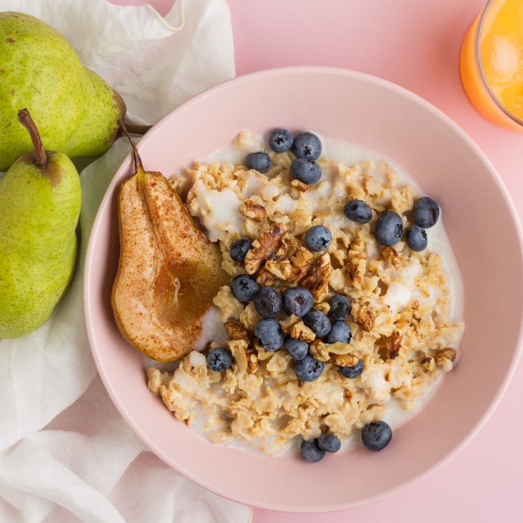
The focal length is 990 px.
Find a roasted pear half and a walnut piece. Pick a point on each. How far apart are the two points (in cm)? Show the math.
Roasted pear half: pixel (162, 268), depth ≈ 49.8 cm
Walnut piece: pixel (264, 248), depth ≈ 48.8 cm
Offset in the image plane ≈ 5.2 cm
Depth offset = 49.8 - 48.8 = 1.0 cm
Straight-line distance = sqrt(offset in the image plane^2 + depth offset^2) = sqrt(5.2^2 + 1.0^2) = 5.3 cm
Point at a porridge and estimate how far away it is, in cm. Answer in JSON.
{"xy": [314, 299], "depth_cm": 49.1}
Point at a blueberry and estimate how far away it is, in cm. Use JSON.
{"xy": [389, 228], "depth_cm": 50.0}
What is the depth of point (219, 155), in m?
0.526
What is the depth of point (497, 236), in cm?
51.7
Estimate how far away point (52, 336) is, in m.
0.519
